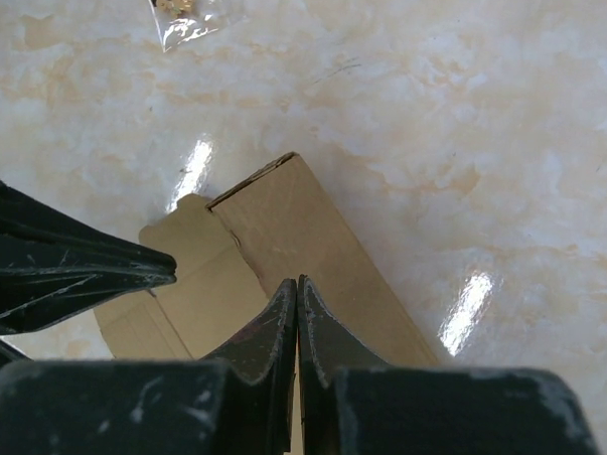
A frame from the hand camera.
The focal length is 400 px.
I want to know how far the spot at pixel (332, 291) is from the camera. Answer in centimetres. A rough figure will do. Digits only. 18
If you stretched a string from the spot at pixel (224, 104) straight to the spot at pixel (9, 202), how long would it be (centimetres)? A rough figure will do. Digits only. 16
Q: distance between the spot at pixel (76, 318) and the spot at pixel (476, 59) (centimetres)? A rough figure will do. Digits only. 35
